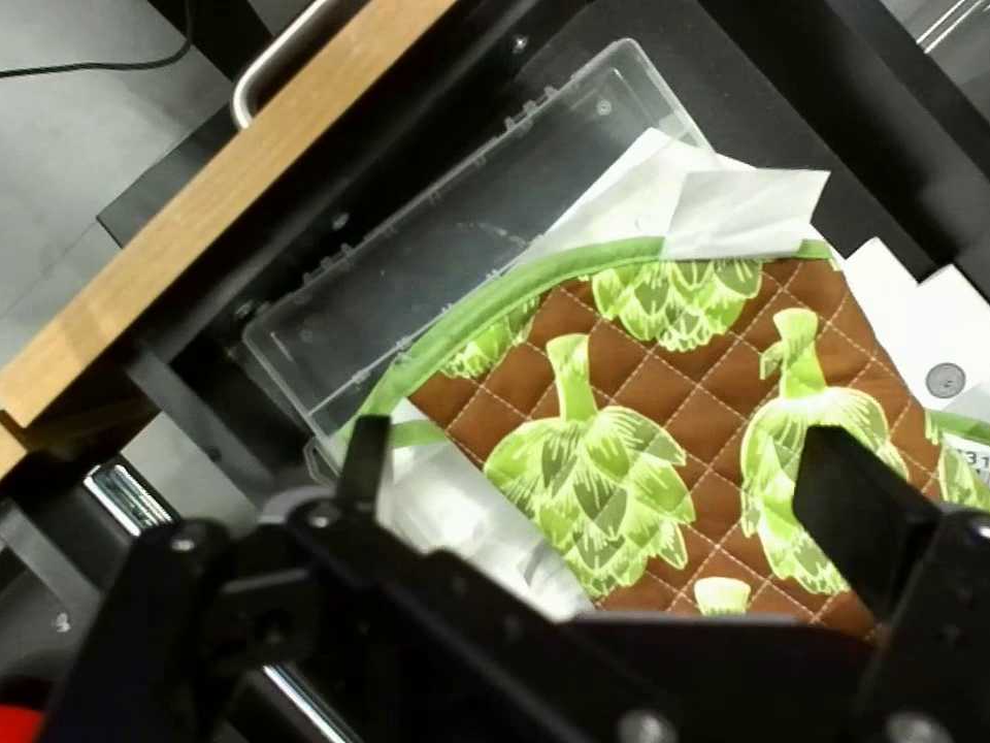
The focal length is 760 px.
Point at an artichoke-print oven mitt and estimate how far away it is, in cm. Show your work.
Position in the image: (628, 378)
Edges: (579, 580), (849, 295)
Span in the image = sqrt((849 - 579)^2 + (580 - 295)^2) = 393 px
Actual span: about 13.6 cm
Distance = focal length * actual span / span in the image = 760 * 13.6 / 393 = 26.3 cm
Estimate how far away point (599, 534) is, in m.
0.265
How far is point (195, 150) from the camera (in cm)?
96.6
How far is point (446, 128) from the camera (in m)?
0.295
